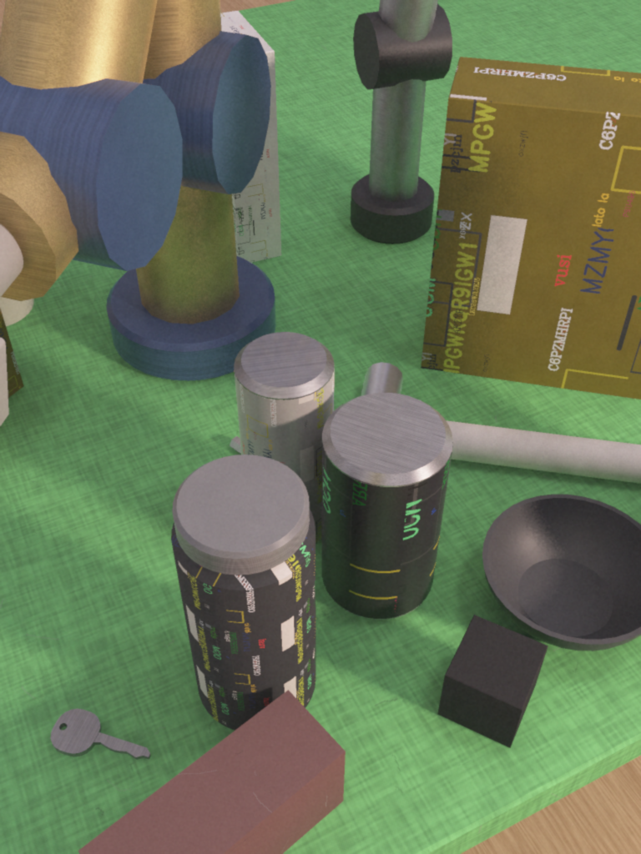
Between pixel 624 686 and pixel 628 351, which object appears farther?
pixel 628 351

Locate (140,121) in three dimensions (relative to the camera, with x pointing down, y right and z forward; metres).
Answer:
(-0.154, -0.091, 0.465)

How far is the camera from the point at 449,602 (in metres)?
0.536

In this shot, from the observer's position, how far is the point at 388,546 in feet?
1.562

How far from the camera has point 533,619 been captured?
0.524m

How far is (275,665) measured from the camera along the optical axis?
431 mm

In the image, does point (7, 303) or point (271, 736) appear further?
point (7, 303)

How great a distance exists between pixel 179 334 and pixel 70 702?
0.271 meters

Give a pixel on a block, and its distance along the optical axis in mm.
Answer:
(491, 680), 456 mm

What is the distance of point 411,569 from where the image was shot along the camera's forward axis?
0.496 metres

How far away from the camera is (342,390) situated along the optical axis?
666mm

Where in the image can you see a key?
(88,736)

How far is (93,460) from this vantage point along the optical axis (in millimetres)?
616

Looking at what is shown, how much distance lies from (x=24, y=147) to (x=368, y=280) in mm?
368

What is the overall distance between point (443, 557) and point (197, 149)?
284mm

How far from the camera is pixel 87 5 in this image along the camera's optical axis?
1.465 ft

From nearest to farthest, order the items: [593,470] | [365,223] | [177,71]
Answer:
[177,71] → [593,470] → [365,223]

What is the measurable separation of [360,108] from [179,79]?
0.485 metres

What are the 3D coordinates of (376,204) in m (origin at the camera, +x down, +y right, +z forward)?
(-0.188, 0.048, 0.780)
